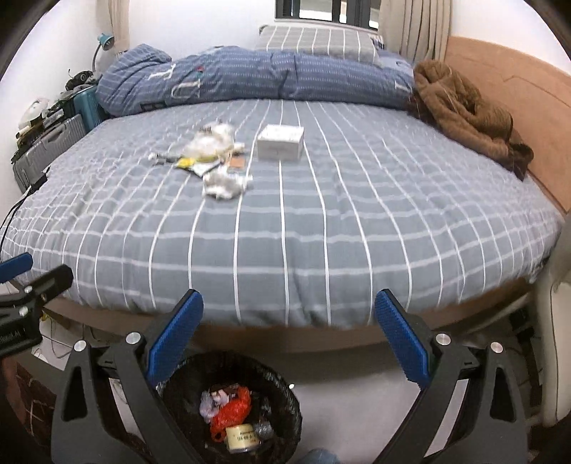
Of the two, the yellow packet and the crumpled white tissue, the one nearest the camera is the crumpled white tissue.
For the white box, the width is 7.6 centimetres.
